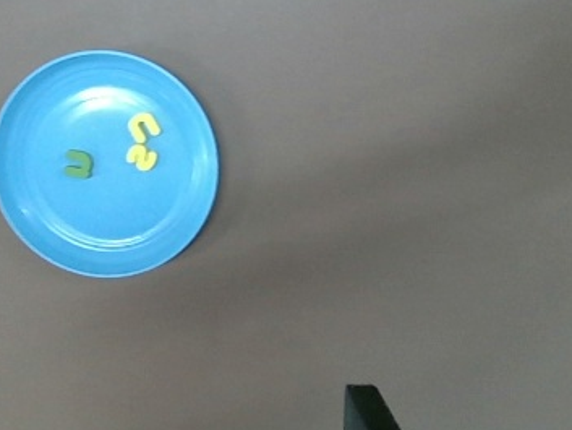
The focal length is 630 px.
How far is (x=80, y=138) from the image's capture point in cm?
52.9

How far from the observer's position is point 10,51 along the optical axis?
0.513m

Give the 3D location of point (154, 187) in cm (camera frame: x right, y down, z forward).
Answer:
(-11.6, -2.4, 54.4)

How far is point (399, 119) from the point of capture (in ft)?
1.824

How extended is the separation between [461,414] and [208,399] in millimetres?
236

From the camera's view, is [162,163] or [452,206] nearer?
[162,163]

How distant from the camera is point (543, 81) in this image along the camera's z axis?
0.559 meters

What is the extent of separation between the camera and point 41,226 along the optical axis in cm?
53.8

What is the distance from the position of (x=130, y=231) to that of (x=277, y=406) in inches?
8.59

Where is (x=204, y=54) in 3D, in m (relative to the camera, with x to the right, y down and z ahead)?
(-0.070, -0.138, 0.528)

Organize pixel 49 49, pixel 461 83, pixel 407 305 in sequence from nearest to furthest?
pixel 49 49, pixel 461 83, pixel 407 305

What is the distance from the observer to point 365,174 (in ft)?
1.854

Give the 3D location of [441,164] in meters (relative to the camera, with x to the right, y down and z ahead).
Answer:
(0.134, -0.045, 0.569)

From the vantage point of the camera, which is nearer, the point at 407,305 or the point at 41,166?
the point at 41,166

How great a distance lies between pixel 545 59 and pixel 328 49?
18.4cm

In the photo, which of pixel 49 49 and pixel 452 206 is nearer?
pixel 49 49

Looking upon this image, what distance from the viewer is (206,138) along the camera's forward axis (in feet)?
1.726

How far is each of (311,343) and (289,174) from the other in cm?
16.0

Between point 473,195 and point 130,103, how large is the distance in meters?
0.312

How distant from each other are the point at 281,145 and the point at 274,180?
0.106 feet

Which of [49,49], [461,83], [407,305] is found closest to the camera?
[49,49]

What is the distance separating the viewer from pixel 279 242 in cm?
57.4

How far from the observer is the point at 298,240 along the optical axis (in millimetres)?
575
